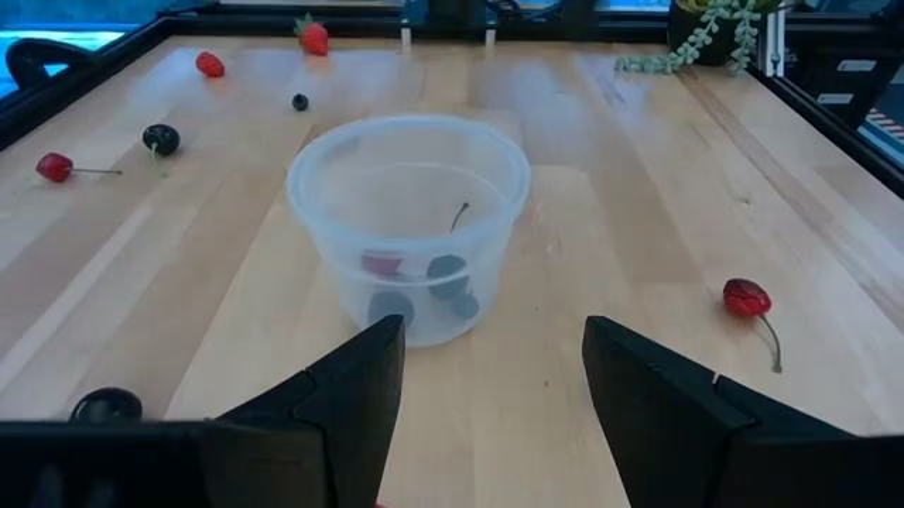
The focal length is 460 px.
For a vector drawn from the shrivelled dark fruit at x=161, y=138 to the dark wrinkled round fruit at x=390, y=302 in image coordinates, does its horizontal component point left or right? right
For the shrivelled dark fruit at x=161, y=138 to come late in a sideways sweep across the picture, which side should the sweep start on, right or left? right
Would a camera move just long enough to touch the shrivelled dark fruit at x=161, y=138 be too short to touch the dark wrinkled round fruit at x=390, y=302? no
